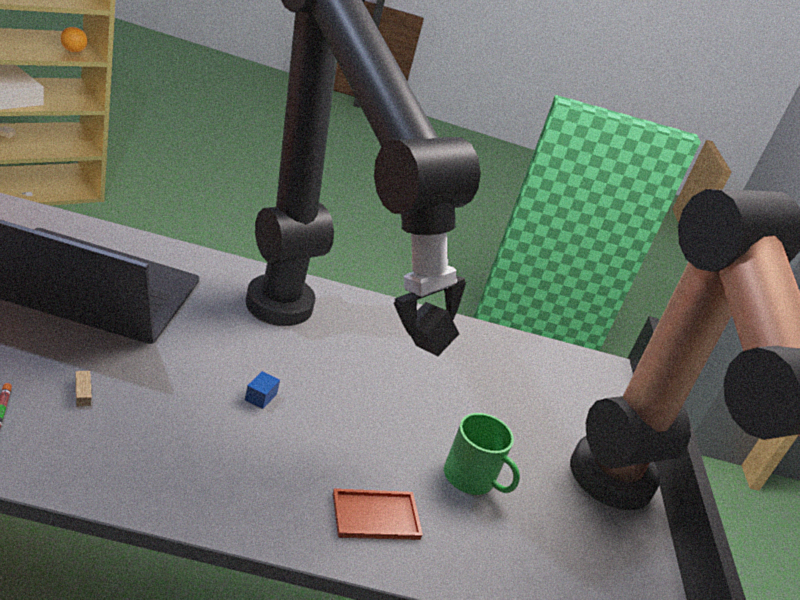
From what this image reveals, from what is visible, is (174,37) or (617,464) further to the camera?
(174,37)

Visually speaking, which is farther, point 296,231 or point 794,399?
point 296,231

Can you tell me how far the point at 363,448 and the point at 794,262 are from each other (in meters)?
1.54

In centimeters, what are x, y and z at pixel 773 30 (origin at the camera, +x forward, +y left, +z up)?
(394.7, -180.4, 130.2)

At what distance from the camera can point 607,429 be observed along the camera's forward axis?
123.6cm

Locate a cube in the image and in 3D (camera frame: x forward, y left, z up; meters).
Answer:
(434, 329), at (1.106, -0.047, -0.040)

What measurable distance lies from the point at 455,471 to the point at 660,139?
1448mm

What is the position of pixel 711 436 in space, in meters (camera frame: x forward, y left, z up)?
(2.555, -0.974, -0.427)

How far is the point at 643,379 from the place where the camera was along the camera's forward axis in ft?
3.90

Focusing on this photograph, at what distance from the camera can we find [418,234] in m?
1.05

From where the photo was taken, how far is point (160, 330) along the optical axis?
1325 mm

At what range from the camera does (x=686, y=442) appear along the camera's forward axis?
124.1cm

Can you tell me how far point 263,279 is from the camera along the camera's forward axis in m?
1.47

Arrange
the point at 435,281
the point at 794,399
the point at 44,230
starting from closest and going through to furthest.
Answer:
1. the point at 794,399
2. the point at 435,281
3. the point at 44,230

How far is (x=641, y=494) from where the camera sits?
1252mm

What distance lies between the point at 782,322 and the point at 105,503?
86.2 cm

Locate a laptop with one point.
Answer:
(90, 282)

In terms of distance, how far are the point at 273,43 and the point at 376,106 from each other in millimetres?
3628

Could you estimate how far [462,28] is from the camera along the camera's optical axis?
13.842 feet
